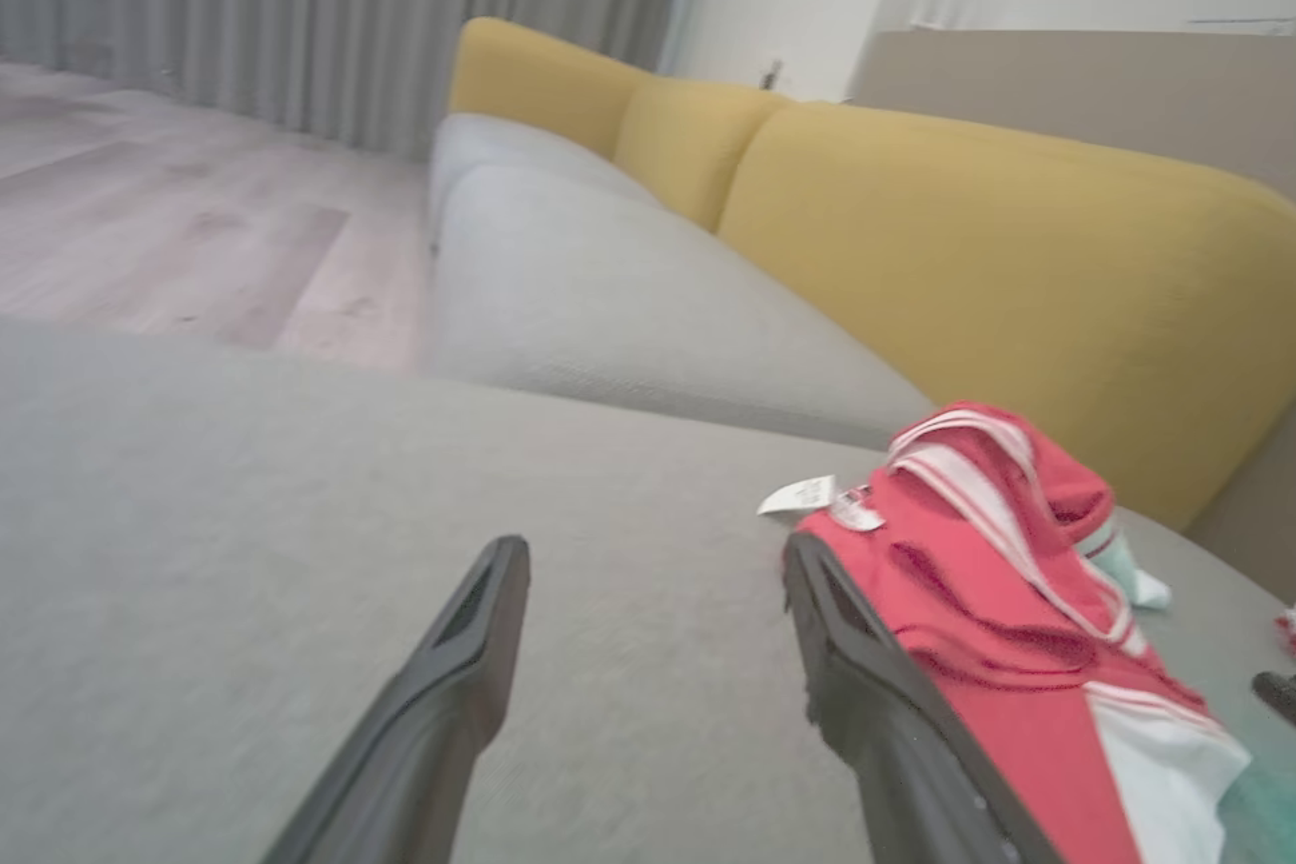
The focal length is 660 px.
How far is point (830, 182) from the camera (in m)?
1.156
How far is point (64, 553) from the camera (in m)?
0.180
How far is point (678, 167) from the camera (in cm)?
179.2
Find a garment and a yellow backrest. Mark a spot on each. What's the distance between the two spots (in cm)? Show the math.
Garment: at (963, 522), depth ~ 33.7 cm
Yellow backrest: at (1088, 285), depth ~ 68.5 cm
Difference across the image ~ 38.8 cm
Depth difference = 68.5 - 33.7 = 34.8 cm
Straight-line distance = sqrt(difference across the image**2 + depth difference**2) = sqrt(38.8**2 + 34.8**2) = 52.1 cm
